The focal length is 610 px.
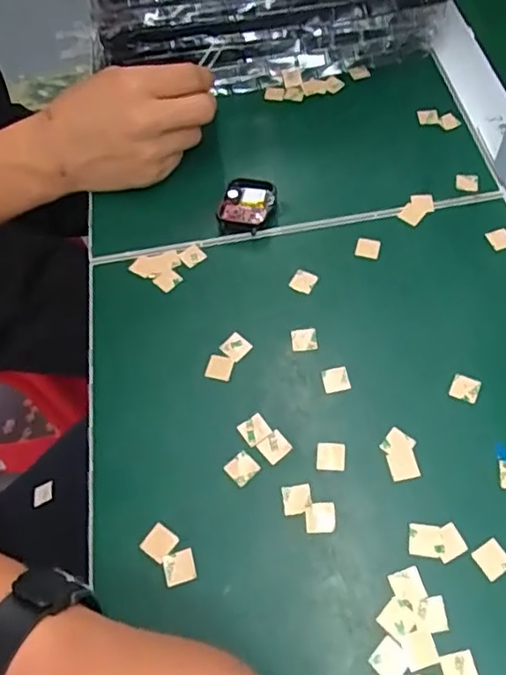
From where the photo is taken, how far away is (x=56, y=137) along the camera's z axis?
42.7 centimetres

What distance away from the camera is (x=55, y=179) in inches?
17.54

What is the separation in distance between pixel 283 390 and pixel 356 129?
0.795 ft

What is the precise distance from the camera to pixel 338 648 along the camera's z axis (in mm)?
296

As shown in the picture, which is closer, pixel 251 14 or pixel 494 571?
pixel 494 571

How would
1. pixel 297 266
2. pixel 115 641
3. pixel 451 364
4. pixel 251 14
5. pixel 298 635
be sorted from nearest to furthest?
pixel 115 641 < pixel 298 635 < pixel 451 364 < pixel 297 266 < pixel 251 14

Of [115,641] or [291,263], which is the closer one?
[115,641]

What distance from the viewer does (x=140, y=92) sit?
16.13 inches

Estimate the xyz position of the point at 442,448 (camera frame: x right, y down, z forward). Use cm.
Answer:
(10.7, 6.3, 33.8)

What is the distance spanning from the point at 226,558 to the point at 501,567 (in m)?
0.140

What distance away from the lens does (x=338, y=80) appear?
1.643ft

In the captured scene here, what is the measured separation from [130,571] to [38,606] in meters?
0.071

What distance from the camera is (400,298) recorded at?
391mm

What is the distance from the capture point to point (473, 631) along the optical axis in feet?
0.958

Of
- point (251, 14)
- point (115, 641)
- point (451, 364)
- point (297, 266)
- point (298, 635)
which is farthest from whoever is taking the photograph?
point (251, 14)

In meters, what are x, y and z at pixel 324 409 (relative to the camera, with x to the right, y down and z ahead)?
(0.043, 0.042, 0.359)

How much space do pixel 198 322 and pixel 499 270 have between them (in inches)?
8.01

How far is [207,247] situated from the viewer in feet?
1.404

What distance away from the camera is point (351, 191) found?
45.6 cm

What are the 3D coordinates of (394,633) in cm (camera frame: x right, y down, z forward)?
(6.9, 14.2, 29.5)

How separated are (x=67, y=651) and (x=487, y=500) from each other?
0.700 ft

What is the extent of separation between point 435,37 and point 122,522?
1.468 feet

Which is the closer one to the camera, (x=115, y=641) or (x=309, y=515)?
(x=115, y=641)
